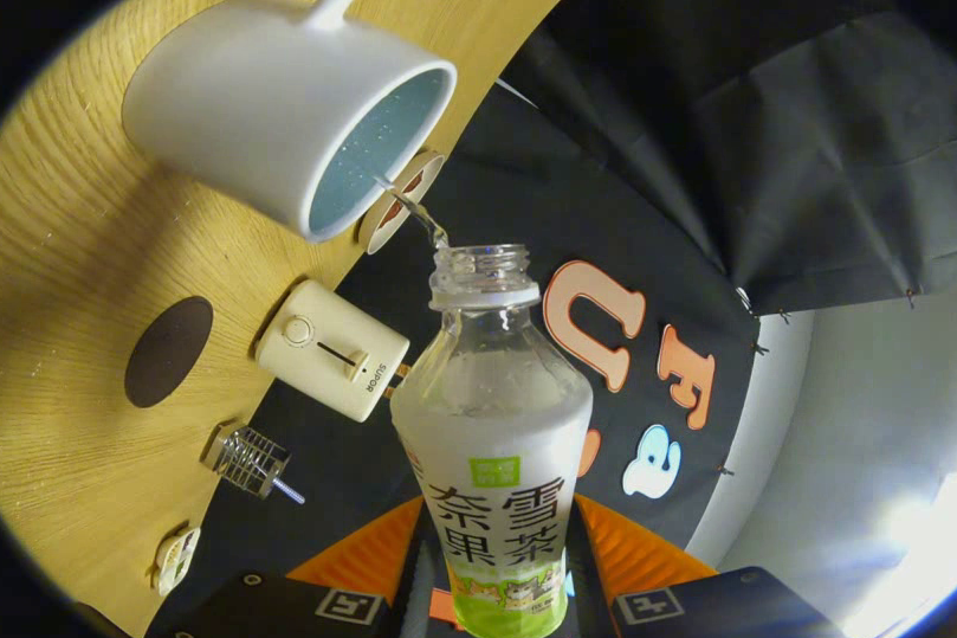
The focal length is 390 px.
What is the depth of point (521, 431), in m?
0.09
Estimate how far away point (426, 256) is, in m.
0.76
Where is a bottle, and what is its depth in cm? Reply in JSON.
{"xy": [491, 403], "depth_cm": 8.9}
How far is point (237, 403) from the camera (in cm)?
41.4
